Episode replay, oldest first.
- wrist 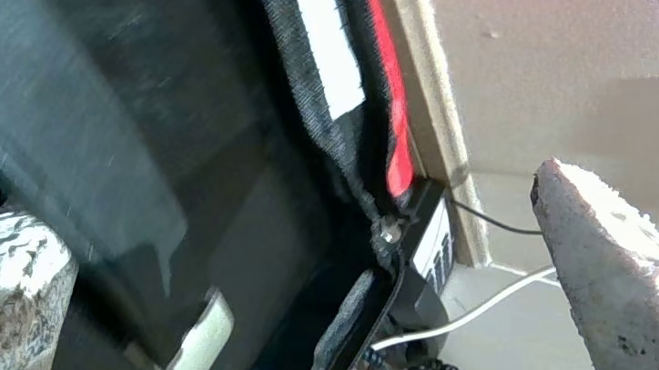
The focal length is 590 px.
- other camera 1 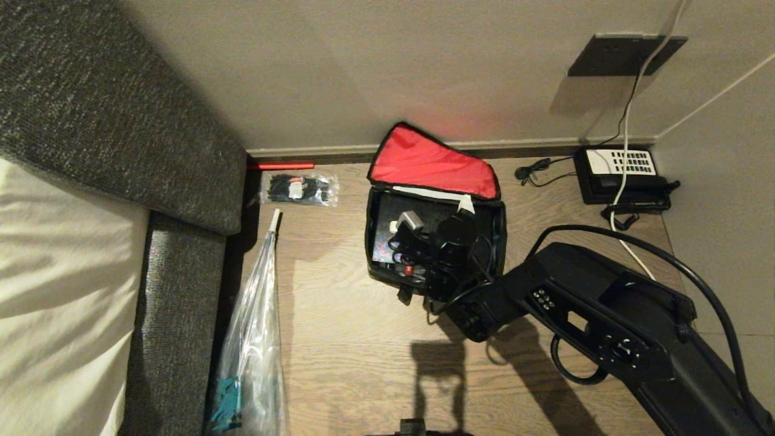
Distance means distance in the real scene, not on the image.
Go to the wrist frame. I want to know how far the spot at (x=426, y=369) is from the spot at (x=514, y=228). That's roughly 204 mm.
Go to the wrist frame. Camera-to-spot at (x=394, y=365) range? The depth is 696 mm.
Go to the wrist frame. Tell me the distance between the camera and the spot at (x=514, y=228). About 686 mm from the camera.
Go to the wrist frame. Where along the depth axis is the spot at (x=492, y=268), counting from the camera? It's roughly 783 mm from the lens.
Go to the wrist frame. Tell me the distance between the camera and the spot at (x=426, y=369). About 728 mm from the camera.
